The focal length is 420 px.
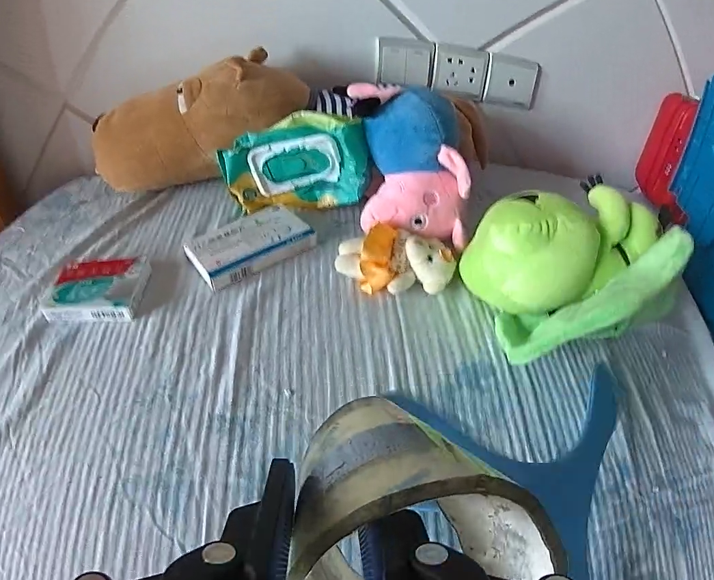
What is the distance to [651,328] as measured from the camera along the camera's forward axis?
40.7 centimetres

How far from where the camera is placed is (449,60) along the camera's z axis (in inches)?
21.91

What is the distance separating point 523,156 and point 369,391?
55.1 centimetres

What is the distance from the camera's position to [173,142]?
17.55 inches

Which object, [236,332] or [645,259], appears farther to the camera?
[236,332]

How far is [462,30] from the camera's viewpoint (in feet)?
1.722

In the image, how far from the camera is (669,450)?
11.62 inches

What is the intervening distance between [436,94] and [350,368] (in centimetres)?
30.7

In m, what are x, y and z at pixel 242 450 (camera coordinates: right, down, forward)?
(-0.081, 0.113, 0.276)

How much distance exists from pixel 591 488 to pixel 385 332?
0.222 metres

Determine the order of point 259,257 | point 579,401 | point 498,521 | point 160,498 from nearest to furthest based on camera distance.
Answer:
point 498,521 → point 160,498 → point 579,401 → point 259,257

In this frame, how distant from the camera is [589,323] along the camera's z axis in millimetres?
255

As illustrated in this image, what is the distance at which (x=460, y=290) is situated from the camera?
0.412 meters

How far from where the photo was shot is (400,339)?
360 millimetres

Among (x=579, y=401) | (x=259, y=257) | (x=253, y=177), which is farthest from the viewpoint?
(x=253, y=177)

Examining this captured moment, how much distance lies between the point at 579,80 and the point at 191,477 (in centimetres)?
76.3

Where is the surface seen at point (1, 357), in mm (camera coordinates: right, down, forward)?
(-360, 50, 312)

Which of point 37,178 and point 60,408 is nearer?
point 60,408

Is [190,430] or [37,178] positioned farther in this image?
[37,178]

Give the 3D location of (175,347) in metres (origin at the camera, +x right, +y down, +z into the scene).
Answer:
(-0.157, 0.046, 0.338)

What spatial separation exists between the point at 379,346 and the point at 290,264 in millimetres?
130

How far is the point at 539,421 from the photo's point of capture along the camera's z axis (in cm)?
31.1

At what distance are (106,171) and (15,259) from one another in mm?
171
